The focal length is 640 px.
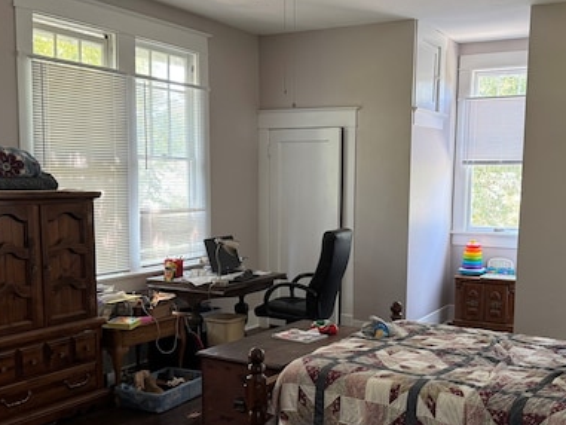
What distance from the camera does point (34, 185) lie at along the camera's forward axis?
4.16 m

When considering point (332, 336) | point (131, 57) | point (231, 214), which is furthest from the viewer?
point (231, 214)

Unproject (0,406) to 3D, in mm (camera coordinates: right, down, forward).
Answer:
(-1604, 1116, 3817)

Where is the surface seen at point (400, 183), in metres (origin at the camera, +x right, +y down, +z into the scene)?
(1.08, -0.27, 5.85)

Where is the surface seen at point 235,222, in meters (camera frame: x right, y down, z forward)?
(-0.46, 0.10, 6.42)

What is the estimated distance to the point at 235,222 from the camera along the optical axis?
6.42 metres

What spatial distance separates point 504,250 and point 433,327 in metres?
3.33

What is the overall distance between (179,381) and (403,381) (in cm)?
247

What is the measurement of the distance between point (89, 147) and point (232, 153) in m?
1.69

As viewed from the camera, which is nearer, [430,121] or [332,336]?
[332,336]

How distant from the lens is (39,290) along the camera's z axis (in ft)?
13.3

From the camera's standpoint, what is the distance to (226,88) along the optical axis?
6.29 meters

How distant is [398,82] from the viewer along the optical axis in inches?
229

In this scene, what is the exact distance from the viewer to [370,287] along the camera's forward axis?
6.08 meters

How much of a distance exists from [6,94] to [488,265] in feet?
15.4

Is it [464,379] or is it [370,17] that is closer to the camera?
[464,379]

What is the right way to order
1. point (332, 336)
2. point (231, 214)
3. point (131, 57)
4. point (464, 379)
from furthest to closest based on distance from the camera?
point (231, 214)
point (131, 57)
point (332, 336)
point (464, 379)

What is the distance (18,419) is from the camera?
3.90m

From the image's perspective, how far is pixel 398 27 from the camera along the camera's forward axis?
580cm

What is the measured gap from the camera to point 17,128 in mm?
4510

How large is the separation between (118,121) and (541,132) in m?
3.34

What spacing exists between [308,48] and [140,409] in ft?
12.2
